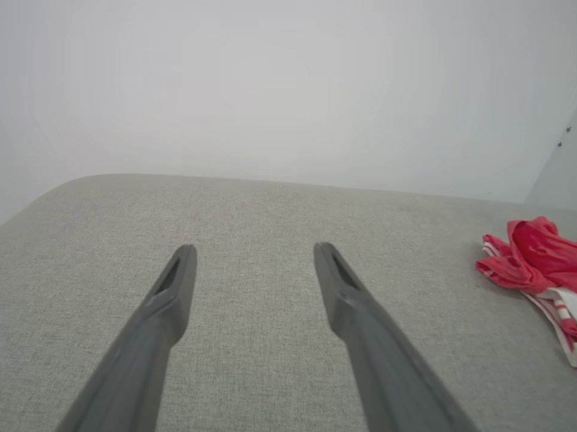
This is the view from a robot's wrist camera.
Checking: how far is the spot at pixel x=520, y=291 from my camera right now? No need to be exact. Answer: about 322 millimeters
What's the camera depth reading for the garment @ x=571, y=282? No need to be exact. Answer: about 290 millimeters
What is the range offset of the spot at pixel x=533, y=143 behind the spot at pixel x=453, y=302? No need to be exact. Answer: about 429 millimeters
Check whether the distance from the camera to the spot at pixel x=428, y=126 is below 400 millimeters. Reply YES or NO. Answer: NO
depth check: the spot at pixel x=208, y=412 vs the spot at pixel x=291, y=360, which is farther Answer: the spot at pixel x=291, y=360
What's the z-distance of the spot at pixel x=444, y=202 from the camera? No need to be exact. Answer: about 507 millimeters
